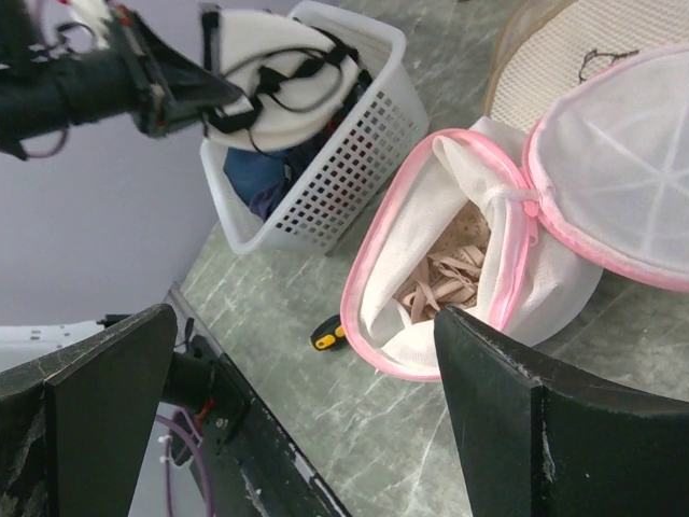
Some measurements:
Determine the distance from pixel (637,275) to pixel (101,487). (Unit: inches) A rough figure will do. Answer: roughly 10 inches
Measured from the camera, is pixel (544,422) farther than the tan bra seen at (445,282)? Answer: no
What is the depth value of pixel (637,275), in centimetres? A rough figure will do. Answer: roughly 25 centimetres
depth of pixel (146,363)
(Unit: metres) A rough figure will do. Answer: roughly 0.12 metres
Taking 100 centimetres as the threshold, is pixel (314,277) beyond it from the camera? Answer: no
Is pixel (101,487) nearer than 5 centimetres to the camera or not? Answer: no
